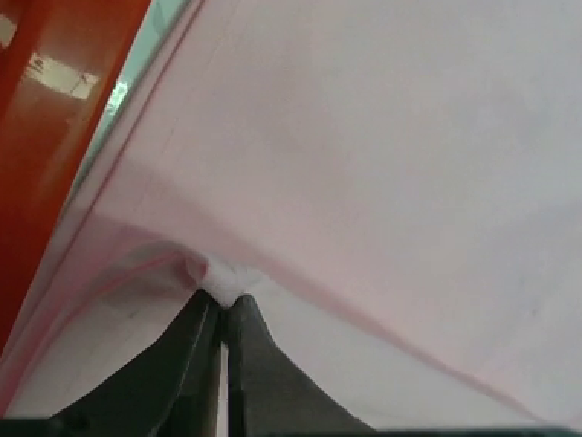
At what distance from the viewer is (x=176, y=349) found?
10.2 cm

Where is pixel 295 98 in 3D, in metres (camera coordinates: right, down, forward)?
(0.001, -0.039, 0.193)

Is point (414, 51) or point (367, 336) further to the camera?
point (367, 336)

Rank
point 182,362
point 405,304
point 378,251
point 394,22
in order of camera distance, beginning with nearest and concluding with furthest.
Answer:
point 182,362, point 394,22, point 378,251, point 405,304

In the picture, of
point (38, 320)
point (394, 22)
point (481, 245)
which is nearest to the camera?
point (38, 320)

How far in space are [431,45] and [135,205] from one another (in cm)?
13.0

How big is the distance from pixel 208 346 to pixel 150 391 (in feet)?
0.080

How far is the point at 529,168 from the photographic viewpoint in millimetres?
293

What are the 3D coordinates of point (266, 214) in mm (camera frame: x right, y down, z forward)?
(-8, -1, 198)

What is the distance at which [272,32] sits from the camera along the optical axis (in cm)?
18.1

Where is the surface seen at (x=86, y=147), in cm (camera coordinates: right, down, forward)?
(-2.6, -0.9, 7.5)

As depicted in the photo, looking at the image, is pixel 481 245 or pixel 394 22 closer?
pixel 394 22

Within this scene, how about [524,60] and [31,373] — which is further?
[524,60]

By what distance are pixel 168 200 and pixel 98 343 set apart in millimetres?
46

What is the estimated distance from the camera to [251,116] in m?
0.184

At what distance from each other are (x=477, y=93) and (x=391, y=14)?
63 mm

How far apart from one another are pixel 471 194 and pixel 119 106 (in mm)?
169

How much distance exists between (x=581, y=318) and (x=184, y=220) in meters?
0.293

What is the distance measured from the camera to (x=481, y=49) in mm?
247

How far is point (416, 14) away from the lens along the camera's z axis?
21.8cm

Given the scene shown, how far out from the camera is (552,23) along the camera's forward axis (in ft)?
0.901

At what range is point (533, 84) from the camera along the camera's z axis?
0.277 metres

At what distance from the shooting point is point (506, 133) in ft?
0.896
